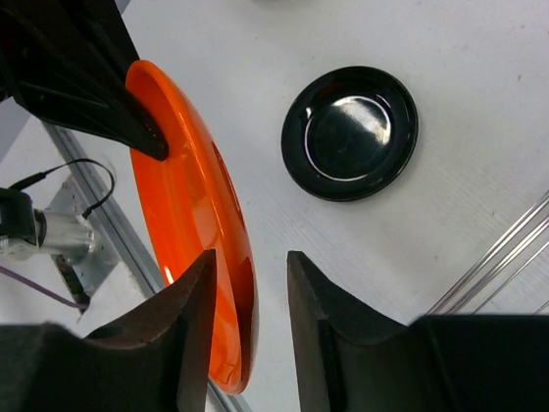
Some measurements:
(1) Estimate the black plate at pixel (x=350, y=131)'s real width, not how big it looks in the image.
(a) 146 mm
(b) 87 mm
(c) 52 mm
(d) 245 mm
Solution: a
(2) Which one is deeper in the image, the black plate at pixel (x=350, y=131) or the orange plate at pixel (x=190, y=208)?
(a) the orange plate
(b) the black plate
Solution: b
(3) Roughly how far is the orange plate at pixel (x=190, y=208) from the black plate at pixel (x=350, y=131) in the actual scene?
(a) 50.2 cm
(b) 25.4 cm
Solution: b
